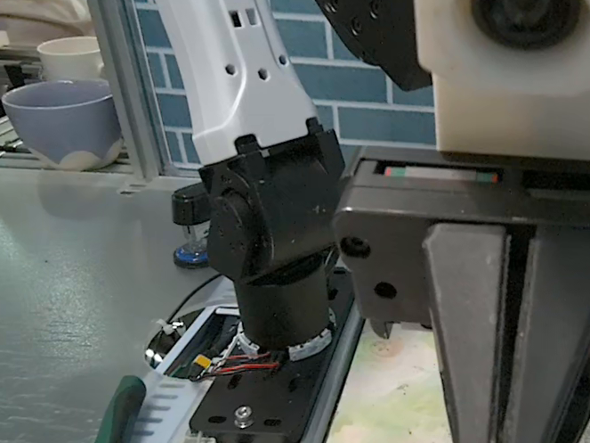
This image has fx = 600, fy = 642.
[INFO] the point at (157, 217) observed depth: 699 mm
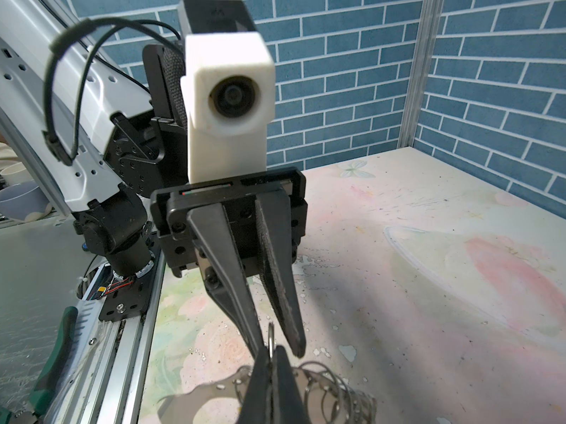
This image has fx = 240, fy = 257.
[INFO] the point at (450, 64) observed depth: 641 mm
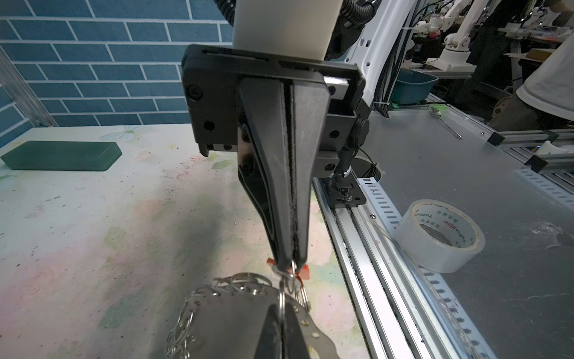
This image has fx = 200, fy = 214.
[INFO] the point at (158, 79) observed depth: 550 mm
